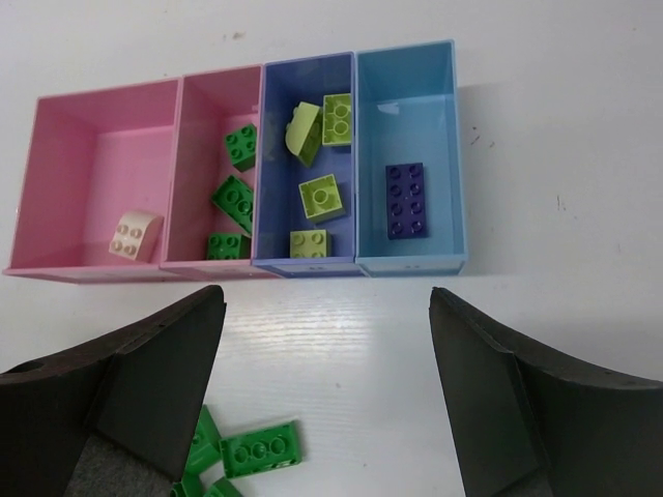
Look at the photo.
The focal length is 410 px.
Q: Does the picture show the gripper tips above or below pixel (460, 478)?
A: above
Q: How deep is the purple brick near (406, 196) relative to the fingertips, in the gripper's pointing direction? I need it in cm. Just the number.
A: 16.9
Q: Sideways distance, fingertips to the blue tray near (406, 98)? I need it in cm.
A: right 6.4
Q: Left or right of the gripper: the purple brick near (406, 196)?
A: right
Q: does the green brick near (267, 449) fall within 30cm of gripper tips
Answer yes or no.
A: yes
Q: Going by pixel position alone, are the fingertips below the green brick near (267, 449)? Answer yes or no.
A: no
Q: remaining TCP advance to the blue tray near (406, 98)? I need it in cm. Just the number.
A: 25.7
